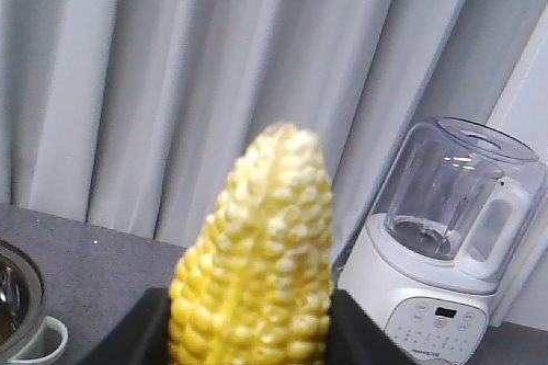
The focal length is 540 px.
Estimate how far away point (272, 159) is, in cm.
10.4
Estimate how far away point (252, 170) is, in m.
0.106
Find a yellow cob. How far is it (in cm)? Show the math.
Location: (252, 286)
Opposite edges: (171, 296), (329, 303)
Apparent size = √((329 - 171)² + (303 - 296)²) = 158 px
Real size ≈ 3.2 cm
Depth = focal length × real size / apparent size = 540 × 3.2 / 158 = 10.9 cm
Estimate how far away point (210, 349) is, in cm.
10.3
